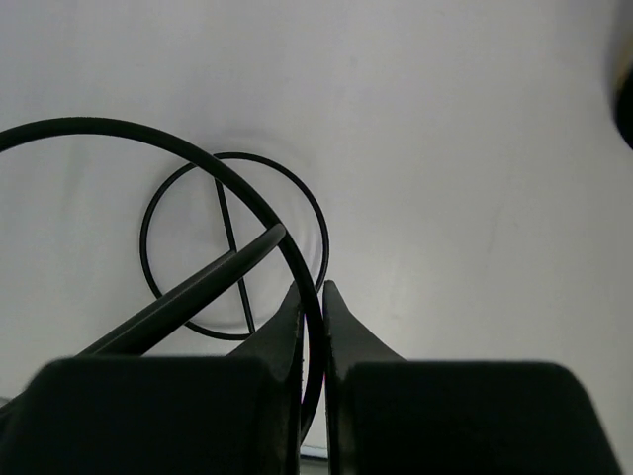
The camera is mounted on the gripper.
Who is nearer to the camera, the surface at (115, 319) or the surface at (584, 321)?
the surface at (115, 319)
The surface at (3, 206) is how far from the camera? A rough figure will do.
roughly 28 centimetres
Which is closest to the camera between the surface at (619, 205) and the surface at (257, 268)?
the surface at (257, 268)
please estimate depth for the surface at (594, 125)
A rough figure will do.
roughly 35 centimetres
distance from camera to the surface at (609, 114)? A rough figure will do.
roughly 35 centimetres
